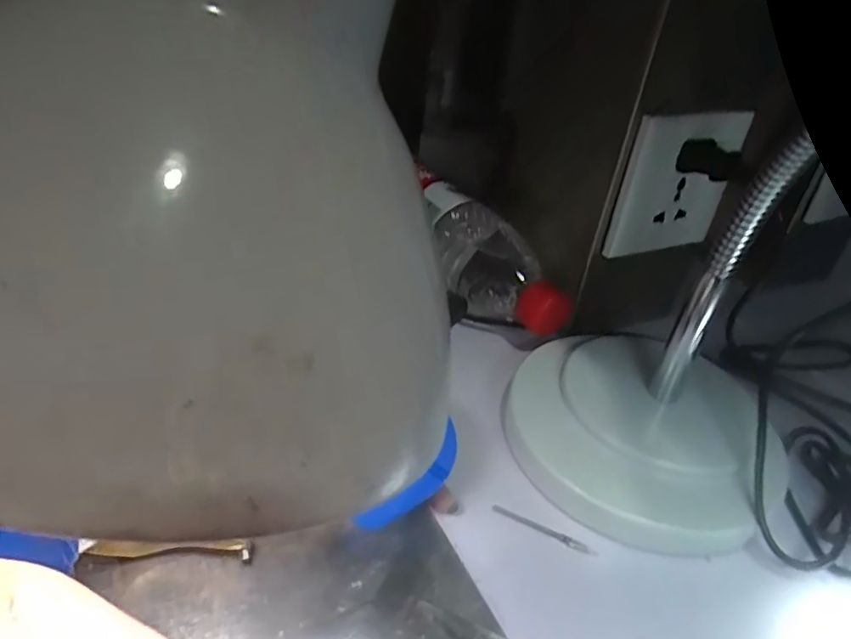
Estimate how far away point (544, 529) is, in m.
0.28
